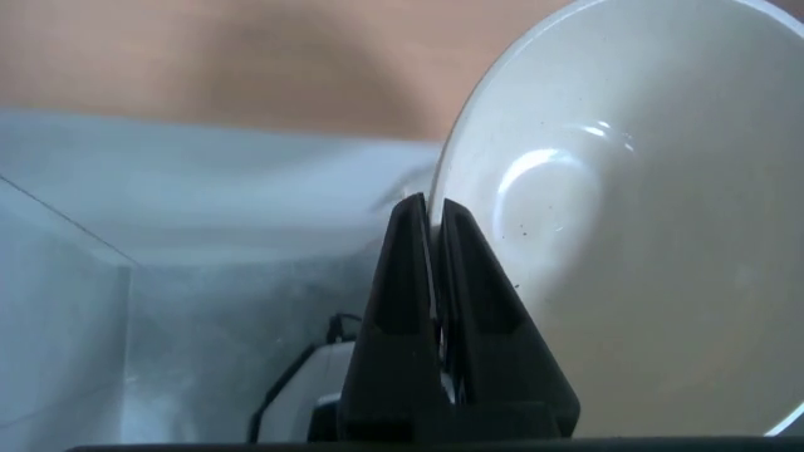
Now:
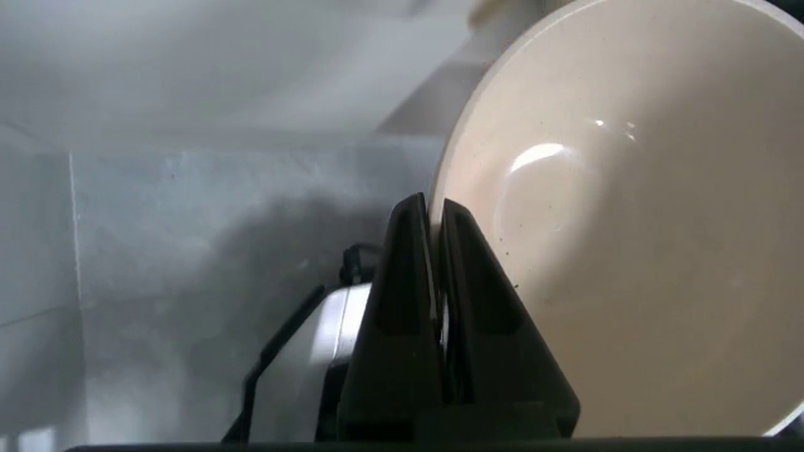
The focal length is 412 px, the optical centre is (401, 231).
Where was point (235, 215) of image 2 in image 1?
[249, 305]
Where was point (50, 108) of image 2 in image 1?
[140, 238]
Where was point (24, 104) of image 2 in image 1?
[127, 237]
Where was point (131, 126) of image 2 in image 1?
[185, 245]
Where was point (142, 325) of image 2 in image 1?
[169, 395]
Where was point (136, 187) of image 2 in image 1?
[175, 284]
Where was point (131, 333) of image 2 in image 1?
[159, 401]
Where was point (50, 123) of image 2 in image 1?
[135, 246]
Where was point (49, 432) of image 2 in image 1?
out of view
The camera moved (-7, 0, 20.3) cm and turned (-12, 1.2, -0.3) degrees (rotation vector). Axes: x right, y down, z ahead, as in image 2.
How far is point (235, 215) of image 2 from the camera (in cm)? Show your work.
Match in image 1: (249, 305)
Lens distortion: small
Corrected for the turn = (249, 305) rotated by (12, -1.2, 0.3) degrees = (241, 217)
Shift in x = 241 - 235 = 6 px, too small to triangulate
Depth by eye ≈ 71.1 cm
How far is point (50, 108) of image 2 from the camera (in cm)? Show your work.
Match in image 1: (140, 238)
Lens distortion: small
Corrected for the turn = (140, 238) rotated by (12, -1.2, 0.3) degrees = (123, 149)
Shift in x = 123 - 50 = 73 px
Pixels from centre = 123 - 401 = -278 px
Depth = (focal length · move right - pixels from centre · move ahead) / shift = (412 · (-7) - (-278) · 20.3) / 73 = (-2884 - (-5643.4)) / 73 = 2759.4 / 73 = 37.8 cm
